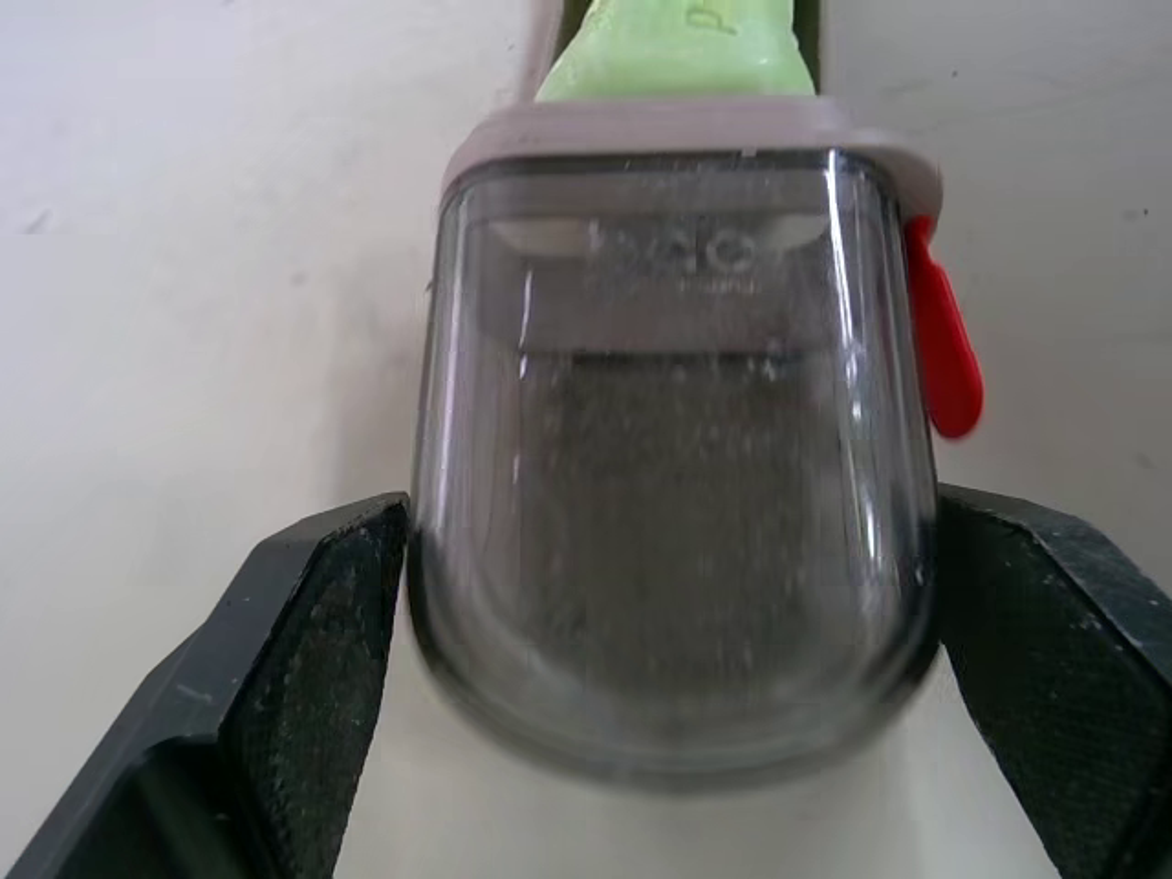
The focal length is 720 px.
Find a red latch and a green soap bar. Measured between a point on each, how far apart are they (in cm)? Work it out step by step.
Red latch: pixel (949, 367), depth ≈ 9.9 cm
Green soap bar: pixel (636, 46), depth ≈ 11.2 cm
Difference in the image plane ≈ 6.7 cm
Depth difference = 11.2 - 9.9 = 1.3 cm
Straight-line distance = √(difference in the image plane² + depth difference²) = √(6.7² + 1.3²) = 6.8 cm
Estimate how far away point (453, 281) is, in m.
0.10
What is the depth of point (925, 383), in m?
0.10
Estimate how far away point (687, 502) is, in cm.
8.5
